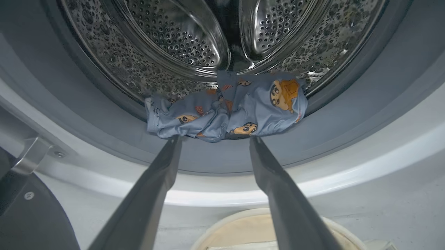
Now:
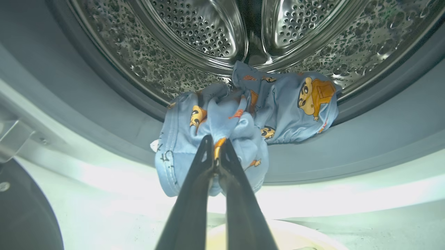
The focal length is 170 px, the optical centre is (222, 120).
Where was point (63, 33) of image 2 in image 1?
[73, 60]
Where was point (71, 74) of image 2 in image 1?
[82, 93]
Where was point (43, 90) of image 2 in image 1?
[62, 107]
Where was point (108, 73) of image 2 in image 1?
[111, 90]
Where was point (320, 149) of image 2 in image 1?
[298, 133]
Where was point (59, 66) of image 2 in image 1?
[72, 88]
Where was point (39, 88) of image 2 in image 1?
[59, 106]
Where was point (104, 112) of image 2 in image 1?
[111, 123]
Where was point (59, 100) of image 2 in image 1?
[75, 115]
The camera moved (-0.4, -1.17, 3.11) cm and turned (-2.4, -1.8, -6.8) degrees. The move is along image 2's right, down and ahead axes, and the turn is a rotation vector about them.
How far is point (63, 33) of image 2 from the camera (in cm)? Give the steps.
Match in image 1: (73, 60)
Lens distortion: too large to triangulate
Depth ≈ 12.7 cm
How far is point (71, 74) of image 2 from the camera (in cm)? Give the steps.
Match in image 1: (82, 93)
Lens distortion: too large to triangulate
Depth ≈ 13.6 cm
